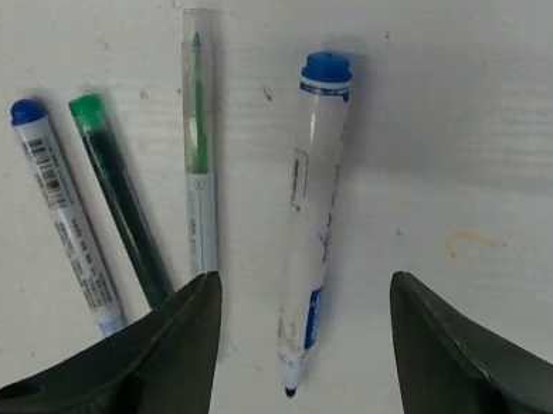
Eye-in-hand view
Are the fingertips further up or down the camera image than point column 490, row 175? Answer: down
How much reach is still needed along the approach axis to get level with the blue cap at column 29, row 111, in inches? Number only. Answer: 2.4
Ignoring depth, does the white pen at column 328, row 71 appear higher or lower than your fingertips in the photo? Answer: higher
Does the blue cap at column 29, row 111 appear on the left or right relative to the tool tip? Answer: left
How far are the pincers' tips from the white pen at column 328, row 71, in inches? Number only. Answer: 2.1
